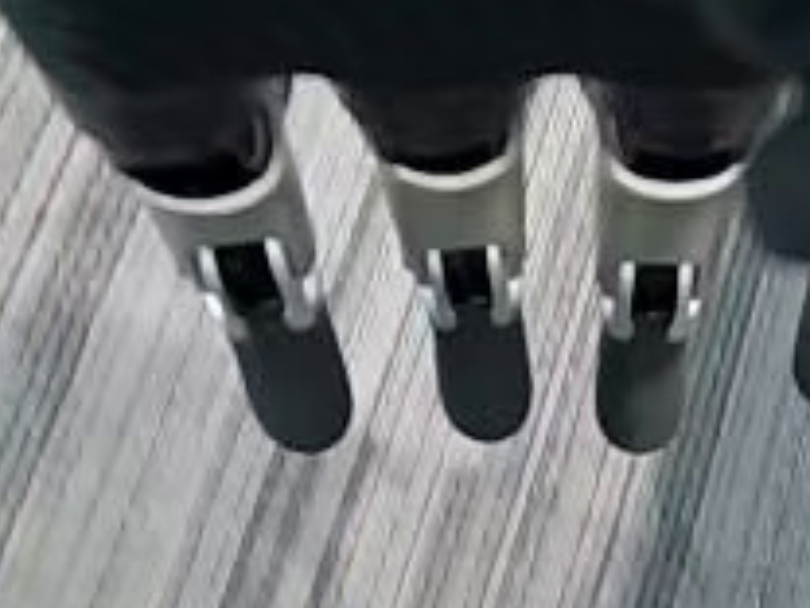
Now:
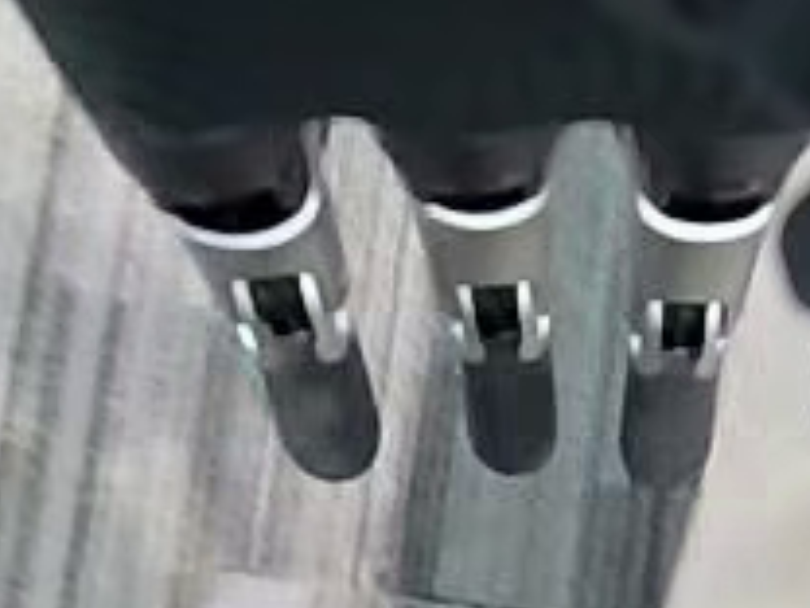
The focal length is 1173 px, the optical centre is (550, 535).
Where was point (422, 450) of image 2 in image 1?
out of view
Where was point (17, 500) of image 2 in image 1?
out of view
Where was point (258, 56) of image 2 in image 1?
on the gripper
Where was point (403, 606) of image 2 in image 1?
out of view
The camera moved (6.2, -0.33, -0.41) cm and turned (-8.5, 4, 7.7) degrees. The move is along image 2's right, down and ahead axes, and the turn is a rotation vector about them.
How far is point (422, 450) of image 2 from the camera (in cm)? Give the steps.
In image 1: out of view, so can't triangulate
Estimated depth: about 54.9 cm
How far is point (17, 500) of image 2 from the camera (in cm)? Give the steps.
In image 1: out of view, so can't triangulate
Estimated depth: about 51.4 cm
